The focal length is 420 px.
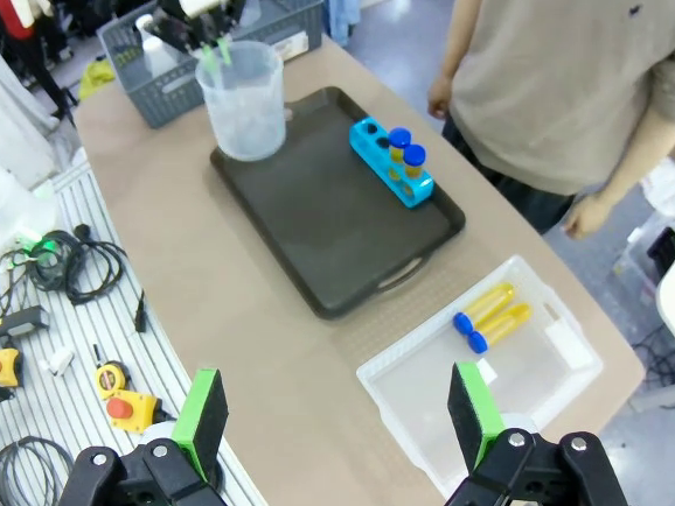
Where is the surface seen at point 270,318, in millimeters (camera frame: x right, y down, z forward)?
(-102, 101, 636)

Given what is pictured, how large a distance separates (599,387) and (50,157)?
2.426m

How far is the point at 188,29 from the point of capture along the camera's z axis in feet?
1.278

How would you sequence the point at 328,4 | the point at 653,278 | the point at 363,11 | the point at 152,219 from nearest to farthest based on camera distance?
1. the point at 152,219
2. the point at 653,278
3. the point at 328,4
4. the point at 363,11

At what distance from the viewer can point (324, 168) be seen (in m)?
0.738

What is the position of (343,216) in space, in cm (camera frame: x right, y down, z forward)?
(1.1, -6.1, 69.7)

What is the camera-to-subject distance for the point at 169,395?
28.55 inches

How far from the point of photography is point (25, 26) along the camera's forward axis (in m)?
1.301

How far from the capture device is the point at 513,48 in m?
0.592

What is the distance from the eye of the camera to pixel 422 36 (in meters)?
2.201

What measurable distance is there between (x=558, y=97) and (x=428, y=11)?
2.159m

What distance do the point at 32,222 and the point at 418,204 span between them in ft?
2.809

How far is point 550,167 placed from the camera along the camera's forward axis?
0.700m

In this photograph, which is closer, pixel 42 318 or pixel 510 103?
pixel 510 103

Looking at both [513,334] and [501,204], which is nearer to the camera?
[513,334]

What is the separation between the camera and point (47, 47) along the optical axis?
2159mm

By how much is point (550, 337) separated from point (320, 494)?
411 mm

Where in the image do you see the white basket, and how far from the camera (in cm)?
(424,415), 56.6 cm
